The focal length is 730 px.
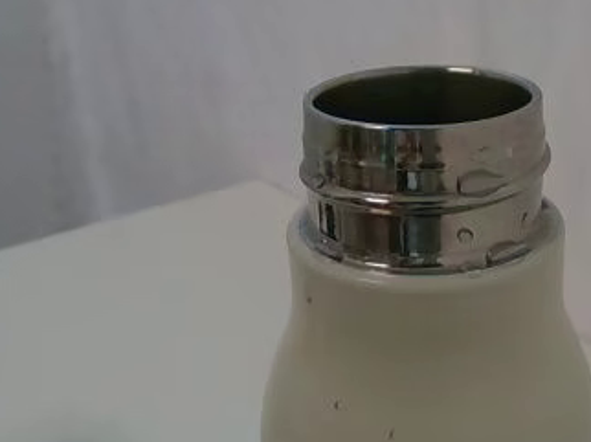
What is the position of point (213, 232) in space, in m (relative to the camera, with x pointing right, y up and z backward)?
(-0.072, -0.011, -0.678)

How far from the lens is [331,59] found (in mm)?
621

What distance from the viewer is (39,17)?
0.975 metres

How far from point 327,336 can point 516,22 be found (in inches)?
16.00

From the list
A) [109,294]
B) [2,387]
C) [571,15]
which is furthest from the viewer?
[109,294]

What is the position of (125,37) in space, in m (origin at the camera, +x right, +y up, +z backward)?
(-0.191, 0.210, -0.876)

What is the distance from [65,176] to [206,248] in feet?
1.612

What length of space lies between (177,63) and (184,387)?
0.442m

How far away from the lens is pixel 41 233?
3.549 ft

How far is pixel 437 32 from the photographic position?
52.4 cm

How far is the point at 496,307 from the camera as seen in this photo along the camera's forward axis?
111mm

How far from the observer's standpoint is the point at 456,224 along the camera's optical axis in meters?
0.108

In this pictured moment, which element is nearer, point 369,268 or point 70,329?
point 369,268

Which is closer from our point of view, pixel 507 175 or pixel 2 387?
pixel 507 175

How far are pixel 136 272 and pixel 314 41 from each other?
0.244m

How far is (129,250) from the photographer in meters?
0.649

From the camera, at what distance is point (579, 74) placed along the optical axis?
0.445 m

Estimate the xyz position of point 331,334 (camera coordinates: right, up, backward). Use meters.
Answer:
(0.006, -0.019, -0.120)

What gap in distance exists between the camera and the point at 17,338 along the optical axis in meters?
0.525

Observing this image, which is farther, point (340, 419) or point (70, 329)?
point (70, 329)

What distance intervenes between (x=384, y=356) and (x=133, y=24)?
2.637 ft

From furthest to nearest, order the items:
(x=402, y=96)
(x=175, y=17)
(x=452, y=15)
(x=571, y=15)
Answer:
(x=175, y=17)
(x=452, y=15)
(x=571, y=15)
(x=402, y=96)

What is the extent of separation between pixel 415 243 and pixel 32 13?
0.959 meters
